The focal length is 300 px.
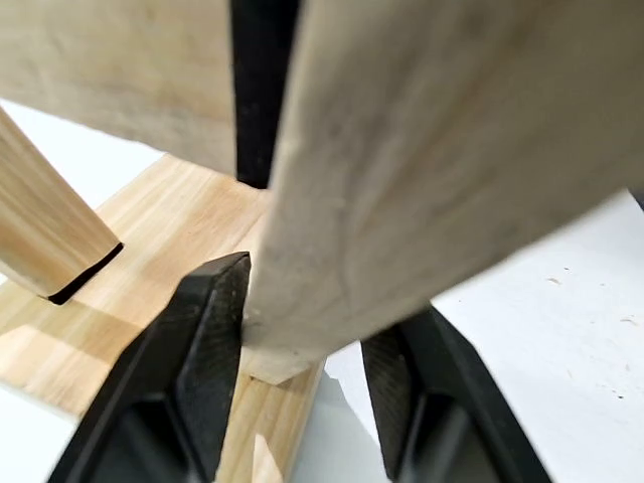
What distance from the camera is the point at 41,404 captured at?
12.8 cm

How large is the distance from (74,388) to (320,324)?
0.425 feet

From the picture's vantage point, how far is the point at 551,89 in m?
0.028

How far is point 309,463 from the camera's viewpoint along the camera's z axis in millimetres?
125

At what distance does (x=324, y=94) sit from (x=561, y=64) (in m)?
0.022

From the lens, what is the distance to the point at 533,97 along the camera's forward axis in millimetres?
29

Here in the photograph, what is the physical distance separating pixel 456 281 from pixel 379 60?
0.037 meters

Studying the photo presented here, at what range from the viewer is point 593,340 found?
0.185 m

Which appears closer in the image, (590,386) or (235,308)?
(235,308)

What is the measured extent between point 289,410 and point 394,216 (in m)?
0.117

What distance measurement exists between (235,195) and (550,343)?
22.4 centimetres

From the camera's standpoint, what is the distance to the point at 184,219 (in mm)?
202

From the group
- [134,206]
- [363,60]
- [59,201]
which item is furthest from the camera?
[134,206]

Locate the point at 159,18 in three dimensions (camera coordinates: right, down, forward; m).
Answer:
(-0.021, -0.030, 0.039)

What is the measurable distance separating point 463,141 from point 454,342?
0.139 ft

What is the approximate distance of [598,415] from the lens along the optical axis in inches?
6.11

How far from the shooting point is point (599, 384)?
0.544 feet

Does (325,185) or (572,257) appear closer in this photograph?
(325,185)

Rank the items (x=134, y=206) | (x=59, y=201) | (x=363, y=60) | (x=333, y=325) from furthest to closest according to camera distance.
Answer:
(x=134, y=206)
(x=59, y=201)
(x=333, y=325)
(x=363, y=60)

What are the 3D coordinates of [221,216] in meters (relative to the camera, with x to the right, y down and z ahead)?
(-0.067, -0.026, 0.208)

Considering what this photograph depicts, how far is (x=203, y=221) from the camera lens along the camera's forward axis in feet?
0.667

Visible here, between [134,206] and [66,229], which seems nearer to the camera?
[66,229]

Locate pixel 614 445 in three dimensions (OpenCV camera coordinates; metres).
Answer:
(0.144, 0.093, 0.146)
